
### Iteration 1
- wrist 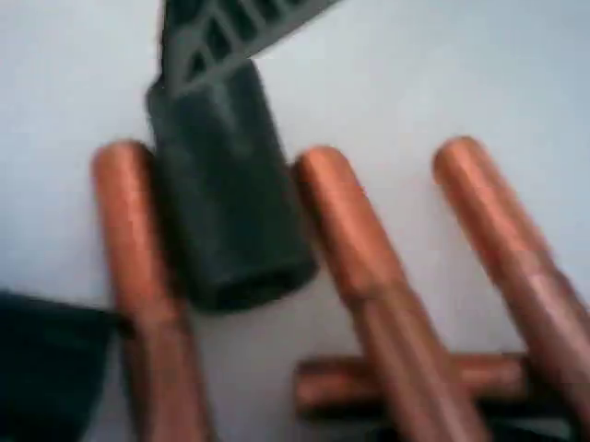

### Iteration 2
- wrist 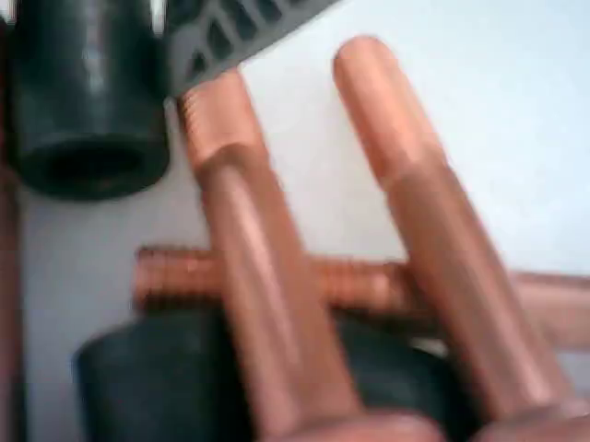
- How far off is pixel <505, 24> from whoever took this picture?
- 11.6 centimetres
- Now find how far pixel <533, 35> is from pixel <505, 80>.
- 1.3 centimetres
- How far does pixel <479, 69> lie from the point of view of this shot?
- 11.9 centimetres
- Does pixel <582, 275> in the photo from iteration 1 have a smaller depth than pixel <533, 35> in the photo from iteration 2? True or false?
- False
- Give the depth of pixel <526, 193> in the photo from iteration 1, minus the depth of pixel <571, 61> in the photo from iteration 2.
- 4.7 centimetres
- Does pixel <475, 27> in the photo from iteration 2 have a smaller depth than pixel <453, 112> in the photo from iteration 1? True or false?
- True
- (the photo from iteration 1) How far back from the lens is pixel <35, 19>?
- 14.2 centimetres
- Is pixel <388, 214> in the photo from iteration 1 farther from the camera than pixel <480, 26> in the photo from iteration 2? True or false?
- True
